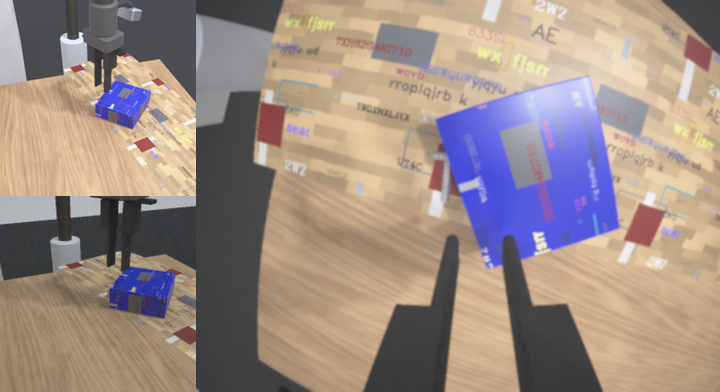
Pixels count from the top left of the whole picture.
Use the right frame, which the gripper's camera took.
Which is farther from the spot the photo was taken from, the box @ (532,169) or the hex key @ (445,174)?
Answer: The hex key is farther.
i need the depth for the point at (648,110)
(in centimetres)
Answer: The depth is 19.3 cm.
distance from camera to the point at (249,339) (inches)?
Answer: The camera is 59.4 in from the point at (249,339).
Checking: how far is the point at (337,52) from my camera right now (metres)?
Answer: The depth is 0.202 m.
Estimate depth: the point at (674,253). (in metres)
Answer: Looks like 0.227 m.
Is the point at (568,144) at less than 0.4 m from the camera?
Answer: Yes.
